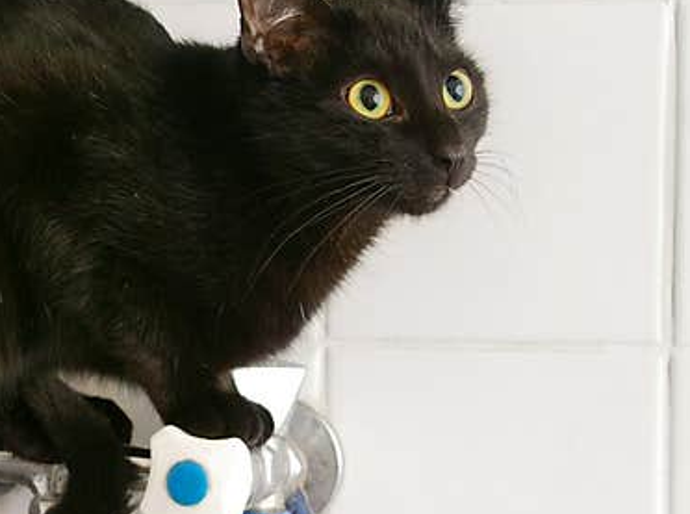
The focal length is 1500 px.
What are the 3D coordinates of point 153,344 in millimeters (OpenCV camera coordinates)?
(-96, 43, 743)

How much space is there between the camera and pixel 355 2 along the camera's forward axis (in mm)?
767

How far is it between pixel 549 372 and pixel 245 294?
213mm

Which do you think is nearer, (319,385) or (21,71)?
(21,71)

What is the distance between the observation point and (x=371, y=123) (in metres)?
0.73

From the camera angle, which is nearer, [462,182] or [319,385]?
[462,182]

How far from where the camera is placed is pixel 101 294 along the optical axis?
735 millimetres

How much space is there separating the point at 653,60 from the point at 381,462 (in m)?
0.28

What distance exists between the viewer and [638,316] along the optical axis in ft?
2.87

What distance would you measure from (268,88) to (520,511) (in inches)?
11.9

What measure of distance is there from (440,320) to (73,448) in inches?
9.8

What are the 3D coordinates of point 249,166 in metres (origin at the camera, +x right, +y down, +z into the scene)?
(-0.05, -0.04, 0.74)

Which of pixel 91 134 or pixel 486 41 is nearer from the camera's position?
pixel 91 134

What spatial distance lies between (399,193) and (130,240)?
134mm

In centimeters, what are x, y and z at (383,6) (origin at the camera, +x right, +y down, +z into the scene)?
(2, -12, 76)

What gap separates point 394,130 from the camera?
2.41 feet

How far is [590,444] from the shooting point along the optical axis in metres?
0.87

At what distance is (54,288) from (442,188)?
196 mm

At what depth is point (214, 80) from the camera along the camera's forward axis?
0.76 m

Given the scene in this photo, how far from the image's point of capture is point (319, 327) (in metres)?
0.89

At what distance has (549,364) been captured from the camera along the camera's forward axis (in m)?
0.88
